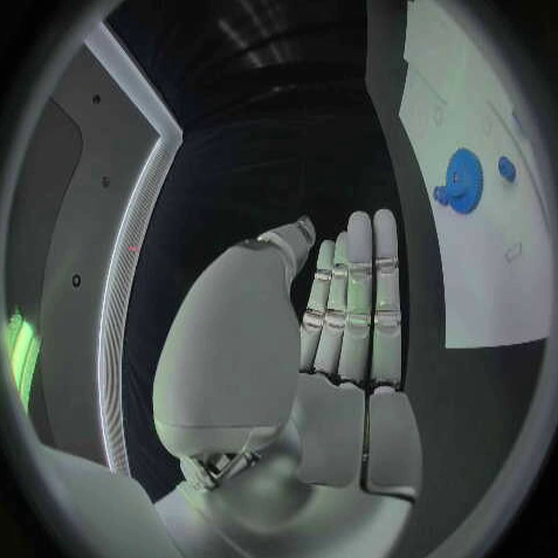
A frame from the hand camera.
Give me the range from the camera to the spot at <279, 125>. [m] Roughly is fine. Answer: The spot at <279, 125> sits about 0.83 m away.
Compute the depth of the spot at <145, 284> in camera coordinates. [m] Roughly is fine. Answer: Estimated at 1.03 m.
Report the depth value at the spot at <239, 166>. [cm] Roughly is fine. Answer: It's about 86 cm away.
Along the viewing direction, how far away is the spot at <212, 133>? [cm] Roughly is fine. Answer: The depth is 107 cm.
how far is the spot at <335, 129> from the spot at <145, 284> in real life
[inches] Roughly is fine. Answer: I get 63 in.
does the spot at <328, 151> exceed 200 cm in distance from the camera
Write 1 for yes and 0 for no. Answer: 0
